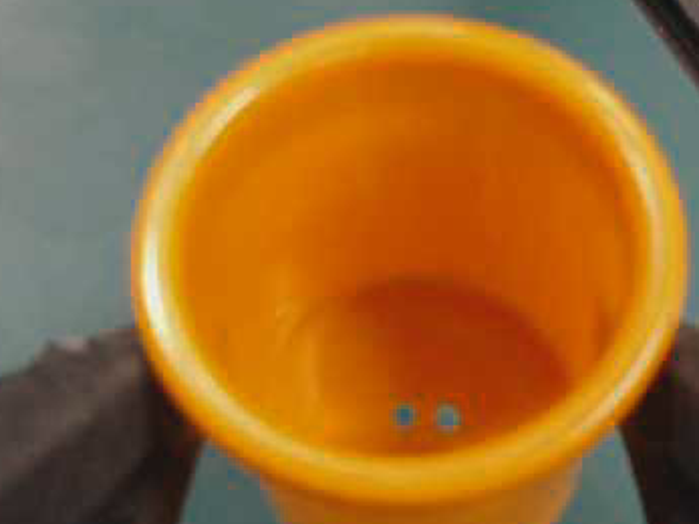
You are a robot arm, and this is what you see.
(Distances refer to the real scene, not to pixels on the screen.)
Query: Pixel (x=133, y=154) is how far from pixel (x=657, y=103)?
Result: 9.3 cm.
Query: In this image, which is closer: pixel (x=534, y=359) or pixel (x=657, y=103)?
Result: Pixel (x=534, y=359).
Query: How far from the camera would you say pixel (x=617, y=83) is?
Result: 23.1 cm.
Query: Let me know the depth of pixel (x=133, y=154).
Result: 22.7 cm.
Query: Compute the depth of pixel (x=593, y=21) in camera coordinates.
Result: 23.6 cm.
